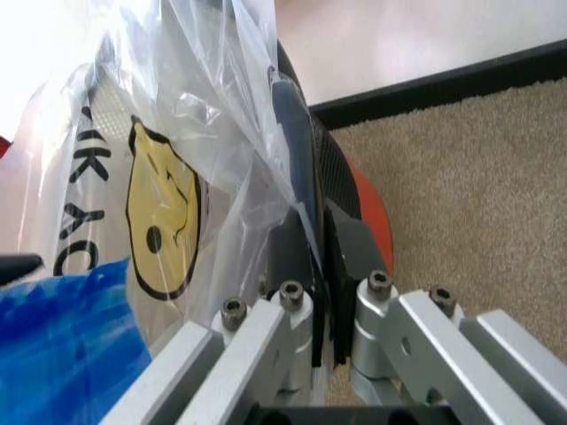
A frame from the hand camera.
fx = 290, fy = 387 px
[request] Which one is deeper in the image, pixel (457, 387) or pixel (398, 280)?
[reply] pixel (398, 280)
[request] How far is pixel (495, 140) from me, looking through this camera (inches)?
[reply] 16.2 inches
[request] camera to pixel (559, 321) distance pls
Use inches.
[reply] 12.6 inches
[request] Estimate the camera's range to pixel (419, 27). Use inches.
[reply] 14.8 inches
